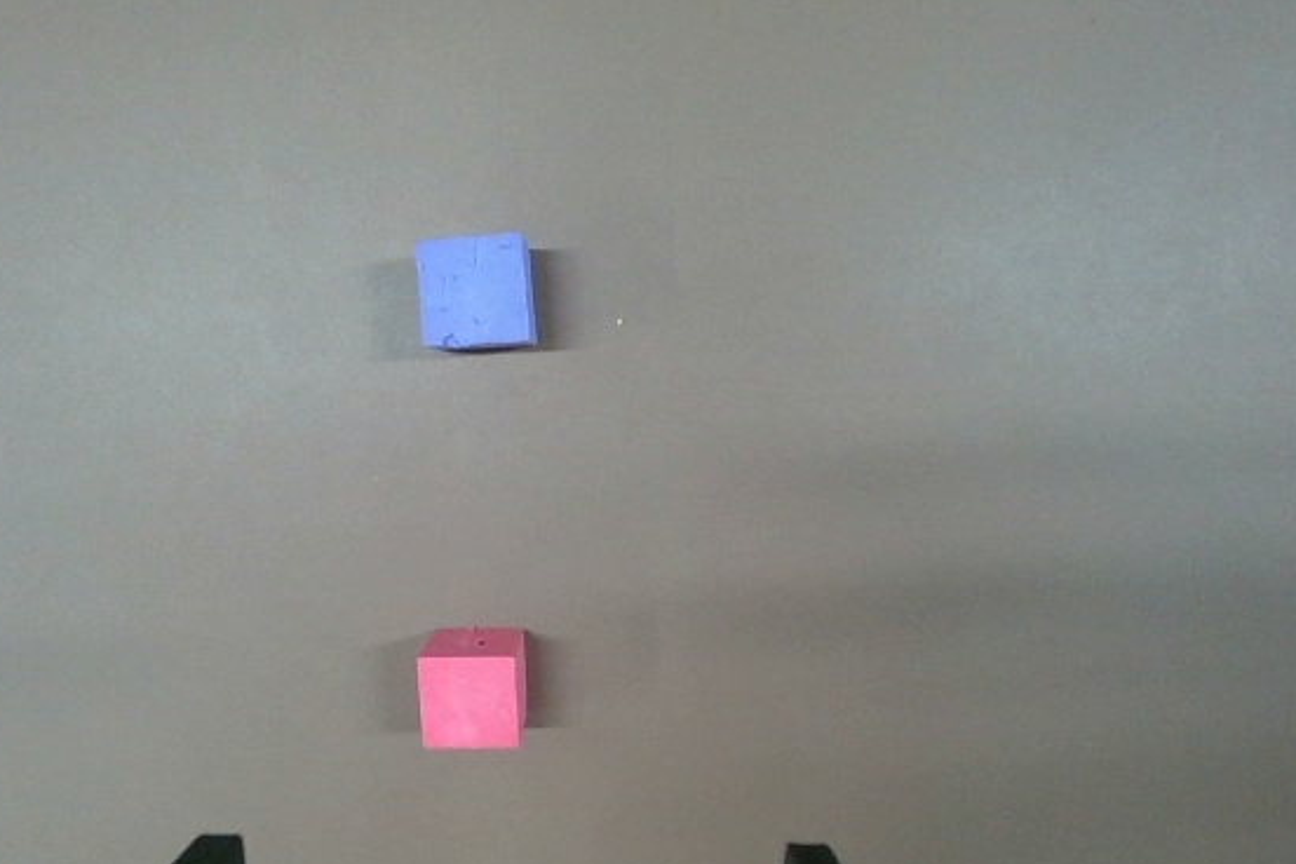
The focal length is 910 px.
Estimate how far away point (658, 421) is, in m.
0.574
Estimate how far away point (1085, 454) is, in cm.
57.0
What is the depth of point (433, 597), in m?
0.601
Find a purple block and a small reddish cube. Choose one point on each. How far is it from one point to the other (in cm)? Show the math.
Purple block: at (475, 275), depth: about 50.7 cm
Small reddish cube: at (468, 667), depth: about 55.0 cm
Difference across the image: about 22.4 cm
Depth difference = 55.0 - 50.7 = 4.3 cm
Straight-line distance = sqrt(difference across the image^2 + depth difference^2) = sqrt(22.4^2 + 4.3^2) = 22.8 cm
